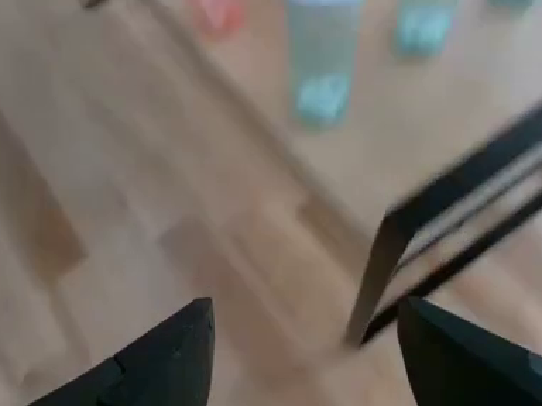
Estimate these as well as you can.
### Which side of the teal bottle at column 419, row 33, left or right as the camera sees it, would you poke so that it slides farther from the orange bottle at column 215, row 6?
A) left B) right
A)

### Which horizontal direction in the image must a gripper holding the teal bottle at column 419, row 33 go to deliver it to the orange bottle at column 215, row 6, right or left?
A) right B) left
B)

